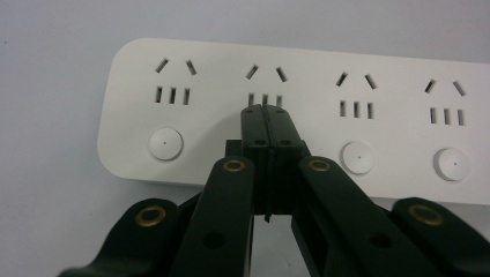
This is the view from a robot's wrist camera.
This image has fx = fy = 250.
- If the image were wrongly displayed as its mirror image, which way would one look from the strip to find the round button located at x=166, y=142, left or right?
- right
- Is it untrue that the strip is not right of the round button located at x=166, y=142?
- yes
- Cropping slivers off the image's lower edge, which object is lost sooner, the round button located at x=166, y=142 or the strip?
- the round button
